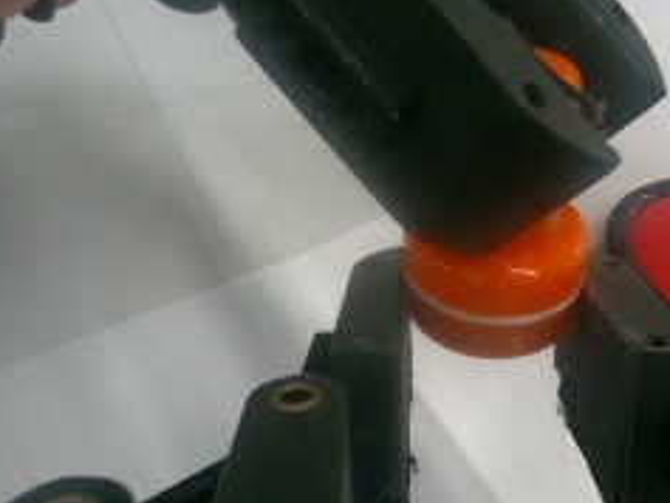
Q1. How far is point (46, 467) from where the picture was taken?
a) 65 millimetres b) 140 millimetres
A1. b) 140 millimetres

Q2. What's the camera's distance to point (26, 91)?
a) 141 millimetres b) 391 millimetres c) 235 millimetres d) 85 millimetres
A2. c) 235 millimetres

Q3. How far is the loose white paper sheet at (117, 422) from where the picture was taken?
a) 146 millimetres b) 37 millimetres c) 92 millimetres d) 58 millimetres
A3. a) 146 millimetres

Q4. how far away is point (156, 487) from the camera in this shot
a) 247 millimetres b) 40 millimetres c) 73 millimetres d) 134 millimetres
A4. d) 134 millimetres

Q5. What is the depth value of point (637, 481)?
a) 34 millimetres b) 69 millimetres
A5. b) 69 millimetres

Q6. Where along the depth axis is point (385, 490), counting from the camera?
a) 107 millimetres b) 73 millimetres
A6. b) 73 millimetres

